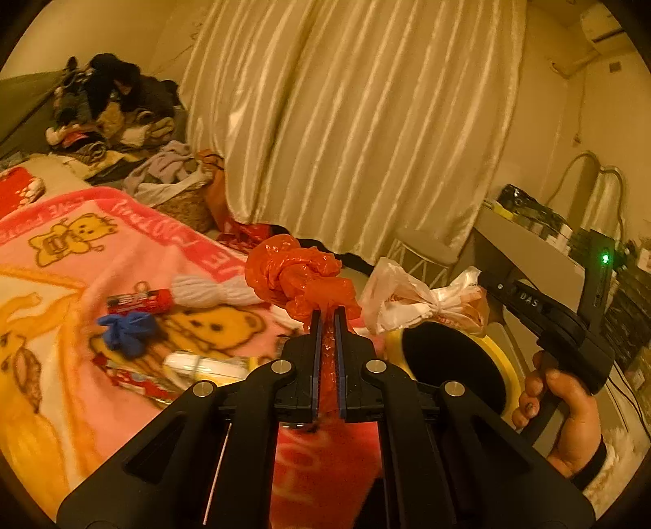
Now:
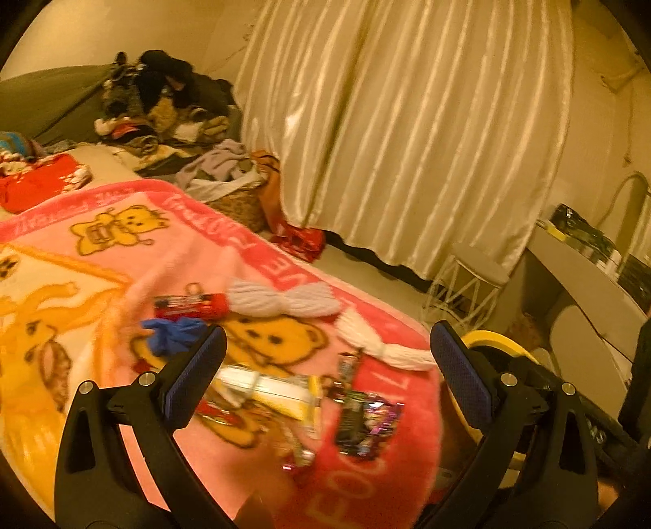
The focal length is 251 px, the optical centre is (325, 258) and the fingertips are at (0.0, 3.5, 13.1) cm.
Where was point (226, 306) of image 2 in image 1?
[171, 300]
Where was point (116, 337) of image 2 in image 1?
[77, 336]
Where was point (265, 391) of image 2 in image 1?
[206, 371]
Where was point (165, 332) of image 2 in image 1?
[117, 326]
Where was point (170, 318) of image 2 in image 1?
[121, 313]
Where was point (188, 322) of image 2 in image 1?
[137, 315]
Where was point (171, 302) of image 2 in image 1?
[122, 300]
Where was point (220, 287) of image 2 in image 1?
[164, 283]
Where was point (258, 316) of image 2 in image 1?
[199, 307]
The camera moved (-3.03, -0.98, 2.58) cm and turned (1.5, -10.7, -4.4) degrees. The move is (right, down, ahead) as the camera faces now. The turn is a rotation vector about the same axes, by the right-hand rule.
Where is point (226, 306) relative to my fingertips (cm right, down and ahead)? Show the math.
Same point in image 1: (171, 300)
Lens distortion: too large to triangulate
Depth ≈ 27.6 cm
Right of the camera ≈ -11.7 cm
Down from the camera ≈ 5.6 cm
Offset = (right, down, depth) − fingertips = (-11.7, 5.6, 27.6) − (0.0, 3.5, 13.1) = (-11.7, 2.1, 14.5) cm
Is that point where the fingertips would close? no
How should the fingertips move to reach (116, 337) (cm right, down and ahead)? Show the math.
Same point in image 1: (77, 336)
Lens distortion: too large to triangulate
Depth ≈ 17.5 cm
Right of the camera ≈ -20.7 cm
Down from the camera ≈ 7.8 cm
Offset = (right, down, depth) − fingertips = (-20.7, 7.8, 17.5) − (0.0, 3.5, 13.1) = (-20.7, 4.3, 4.4) cm
Is that point where the fingertips would close? no
